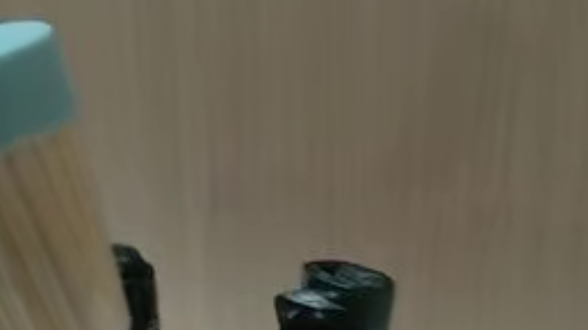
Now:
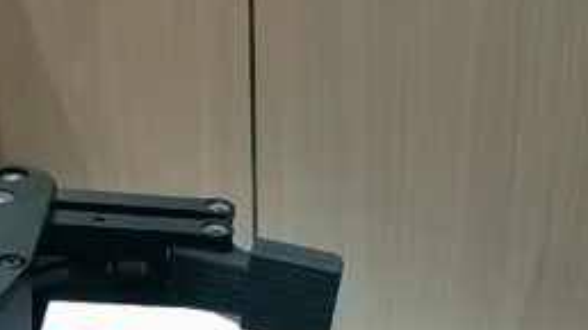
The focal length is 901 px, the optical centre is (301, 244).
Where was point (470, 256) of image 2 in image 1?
[153, 190]
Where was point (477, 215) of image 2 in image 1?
[153, 152]
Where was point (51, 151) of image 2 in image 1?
out of view
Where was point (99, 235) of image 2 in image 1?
out of view
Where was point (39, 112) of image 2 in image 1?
out of view
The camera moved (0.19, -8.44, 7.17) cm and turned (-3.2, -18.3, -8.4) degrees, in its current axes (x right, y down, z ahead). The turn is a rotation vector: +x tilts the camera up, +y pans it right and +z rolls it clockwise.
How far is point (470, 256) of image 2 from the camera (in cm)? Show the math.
Same point in image 1: (153, 190)
Lens distortion: small
With the camera's turn undone = (153, 190) rotated by (3.2, 18.3, 8.4) degrees = (456, 139)
Shift in y = 139 - 256 = -117 px
Pixels from centre = 139 - 244 = -105 px
Depth = (focal length × move down - pixels from centre × move ahead) / shift = (901 × (-8.44) - (-105) × 7.17) / (-117) = (-7604.44 - (-752.85)) / (-117) = -6851.59 / (-117) = 58.6 cm
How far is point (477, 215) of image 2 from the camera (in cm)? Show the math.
Same point in image 1: (153, 152)
Lens distortion: small
With the camera's turn undone = (153, 152) rotated by (3.2, 18.3, 8.4) degrees = (461, 101)
Shift in y = 101 - 215 = -114 px
Pixels from centre = 101 - 244 = -143 px
Depth = (focal length × move down - pixels from centre × move ahead) / shift = (901 × (-8.44) - (-143) × 7.17) / (-114) = (-7604.44 - (-1025.31)) / (-114) = -6579.13 / (-114) = 57.7 cm
